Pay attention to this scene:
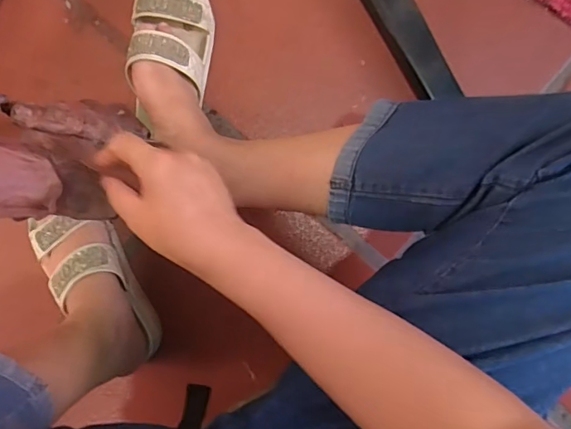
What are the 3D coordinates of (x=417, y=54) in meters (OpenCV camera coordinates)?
(0.140, -0.175, 0.531)

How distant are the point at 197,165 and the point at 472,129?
206mm

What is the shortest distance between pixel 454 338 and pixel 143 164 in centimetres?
25.1

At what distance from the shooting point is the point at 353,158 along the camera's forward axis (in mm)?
408

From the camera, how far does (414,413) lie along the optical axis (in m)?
0.299

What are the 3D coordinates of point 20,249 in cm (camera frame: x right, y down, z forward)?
(-32.4, 4.3, 54.9)

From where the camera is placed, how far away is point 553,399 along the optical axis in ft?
1.207

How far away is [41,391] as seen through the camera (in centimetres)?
30.4

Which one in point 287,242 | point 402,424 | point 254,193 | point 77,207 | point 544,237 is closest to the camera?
point 402,424

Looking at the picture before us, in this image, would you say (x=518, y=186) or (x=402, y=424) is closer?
(x=402, y=424)

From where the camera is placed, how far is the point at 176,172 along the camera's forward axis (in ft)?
1.059

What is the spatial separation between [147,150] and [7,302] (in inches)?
14.49

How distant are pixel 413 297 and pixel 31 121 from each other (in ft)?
1.048

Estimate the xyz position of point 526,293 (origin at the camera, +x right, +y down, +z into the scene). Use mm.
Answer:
(158, 51, 346)

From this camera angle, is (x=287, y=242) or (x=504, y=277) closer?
(x=504, y=277)

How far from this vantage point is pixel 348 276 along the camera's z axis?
0.558m

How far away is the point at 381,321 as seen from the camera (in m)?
0.307

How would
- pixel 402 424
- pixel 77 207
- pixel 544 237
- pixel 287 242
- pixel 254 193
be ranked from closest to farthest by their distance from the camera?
pixel 402 424
pixel 544 237
pixel 77 207
pixel 254 193
pixel 287 242

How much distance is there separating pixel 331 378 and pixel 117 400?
330mm

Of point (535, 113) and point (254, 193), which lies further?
point (254, 193)

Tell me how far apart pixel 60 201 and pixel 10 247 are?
0.225 meters

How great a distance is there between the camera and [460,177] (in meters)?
0.367

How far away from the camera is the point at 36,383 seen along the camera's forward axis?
11.89 inches
